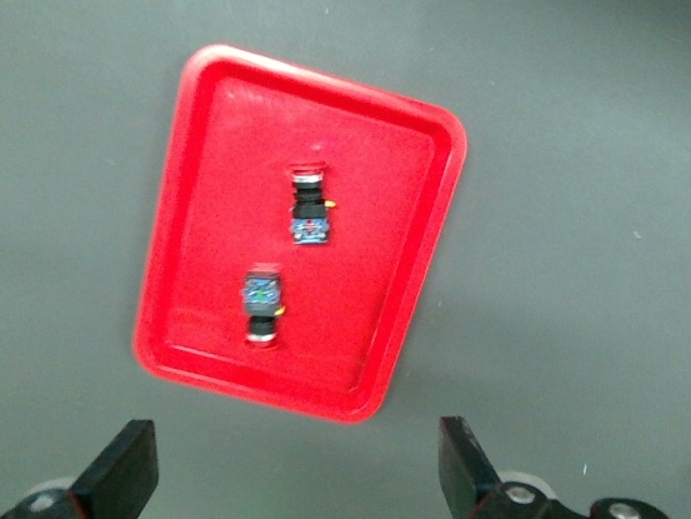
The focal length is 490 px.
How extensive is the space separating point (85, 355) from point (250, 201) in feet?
0.83

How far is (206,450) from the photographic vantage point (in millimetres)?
552

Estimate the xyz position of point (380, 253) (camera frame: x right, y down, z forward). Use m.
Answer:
(0.035, -0.006, 0.499)

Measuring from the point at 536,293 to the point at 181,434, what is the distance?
425 millimetres

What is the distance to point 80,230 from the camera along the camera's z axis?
484 mm

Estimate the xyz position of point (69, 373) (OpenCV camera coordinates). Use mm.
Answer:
(-307, 126, 523)

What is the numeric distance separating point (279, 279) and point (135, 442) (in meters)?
0.37

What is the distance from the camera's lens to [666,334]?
0.53 meters

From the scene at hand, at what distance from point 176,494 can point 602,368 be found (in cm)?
51.4

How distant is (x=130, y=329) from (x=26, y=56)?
282mm

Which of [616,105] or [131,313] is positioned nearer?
[616,105]

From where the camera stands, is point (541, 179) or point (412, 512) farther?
point (412, 512)

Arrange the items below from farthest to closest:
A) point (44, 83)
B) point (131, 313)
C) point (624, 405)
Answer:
point (624, 405) → point (131, 313) → point (44, 83)

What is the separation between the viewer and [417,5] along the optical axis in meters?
0.44

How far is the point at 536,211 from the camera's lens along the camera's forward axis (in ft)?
1.62

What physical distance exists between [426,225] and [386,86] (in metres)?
0.14

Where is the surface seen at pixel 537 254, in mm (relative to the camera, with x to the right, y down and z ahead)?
(198, -5, 506)

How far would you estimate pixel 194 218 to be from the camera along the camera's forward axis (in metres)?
0.48

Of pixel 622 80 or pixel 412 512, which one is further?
pixel 412 512

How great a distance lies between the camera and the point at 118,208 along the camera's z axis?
48.0 centimetres

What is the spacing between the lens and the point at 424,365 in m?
0.53

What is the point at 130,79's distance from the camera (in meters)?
0.45

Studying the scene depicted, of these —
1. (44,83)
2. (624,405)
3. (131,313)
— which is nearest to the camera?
(44,83)
